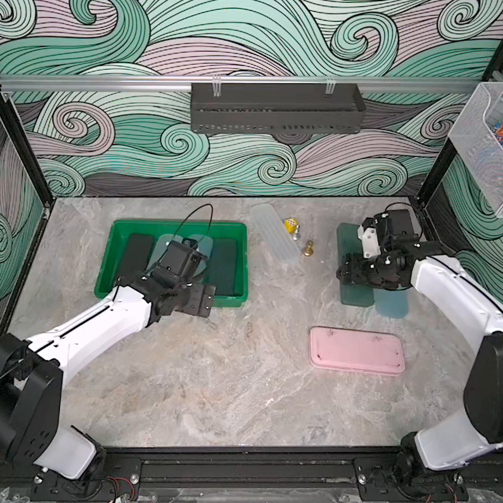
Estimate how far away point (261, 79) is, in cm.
96.8
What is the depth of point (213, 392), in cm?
85.9
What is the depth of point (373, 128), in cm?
107.7
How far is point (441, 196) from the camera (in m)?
1.188
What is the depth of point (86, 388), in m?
0.864
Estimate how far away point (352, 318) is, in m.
0.973
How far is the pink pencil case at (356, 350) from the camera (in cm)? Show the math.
Real span ≈ 21.2 cm
Endpoints: (308, 346), (404, 355)
Span in pixels = √((404 − 308)² + (355 − 346)²) = 96 px
Focal length ≈ 400 px
Depth = focal length × real span / span in pixels = 400 × 21.2 / 96 = 88.3 cm
